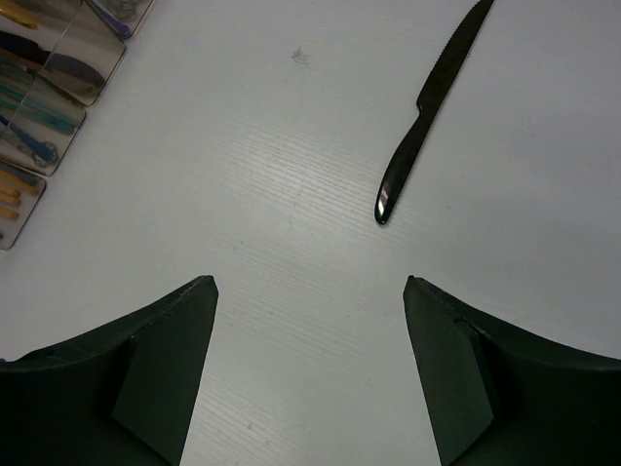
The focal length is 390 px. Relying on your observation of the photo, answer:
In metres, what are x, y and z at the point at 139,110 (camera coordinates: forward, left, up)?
(0.357, 0.160, 0.115)

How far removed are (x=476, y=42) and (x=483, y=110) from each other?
0.060 metres

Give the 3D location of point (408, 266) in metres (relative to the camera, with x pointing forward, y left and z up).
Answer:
(0.278, -0.071, -0.024)

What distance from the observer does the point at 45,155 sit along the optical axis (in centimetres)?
35.0

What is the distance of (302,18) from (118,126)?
0.198 m

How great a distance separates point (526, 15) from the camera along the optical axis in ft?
0.984

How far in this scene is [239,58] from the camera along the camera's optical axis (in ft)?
1.139

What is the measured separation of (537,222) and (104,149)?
370mm

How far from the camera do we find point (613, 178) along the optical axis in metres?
0.263

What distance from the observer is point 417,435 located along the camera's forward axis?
9.99 inches

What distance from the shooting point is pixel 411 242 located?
11.07 inches

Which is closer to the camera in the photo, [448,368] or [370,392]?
[448,368]

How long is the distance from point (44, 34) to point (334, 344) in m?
0.438

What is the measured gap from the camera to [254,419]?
0.277 metres

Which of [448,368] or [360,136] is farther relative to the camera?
[360,136]

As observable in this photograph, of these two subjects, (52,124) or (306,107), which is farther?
(52,124)

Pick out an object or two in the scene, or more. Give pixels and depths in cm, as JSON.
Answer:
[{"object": "black knife", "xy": [418, 135], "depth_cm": 29.3}, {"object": "table", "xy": [292, 194], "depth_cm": 30.8}]

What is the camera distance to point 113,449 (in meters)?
0.076
